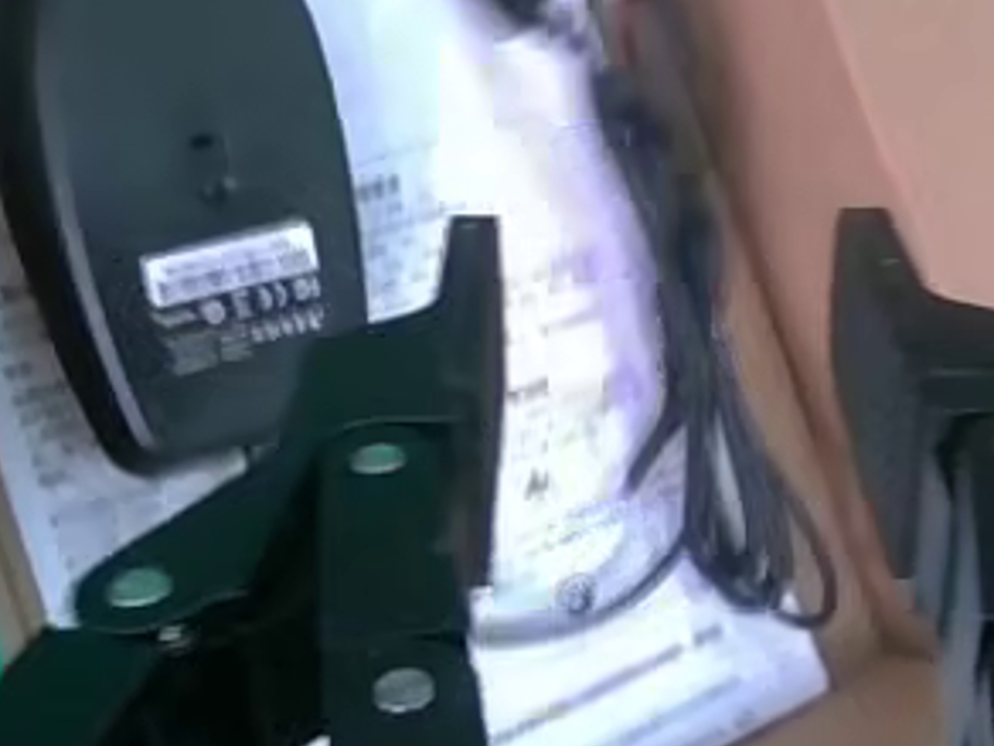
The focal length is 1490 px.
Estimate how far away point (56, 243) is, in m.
0.236
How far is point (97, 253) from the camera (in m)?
0.236
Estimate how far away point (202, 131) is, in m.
0.248
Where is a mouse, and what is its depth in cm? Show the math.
Location: (154, 144)
Edges: (5, 208), (334, 110)
Apparent size = √((334 - 5)² + (208 - 110)²) = 343 px
Physical size ≈ 5.7 cm
Depth = focal length · physical size / apparent size = 1490 · 5.7 / 343 = 24.8 cm
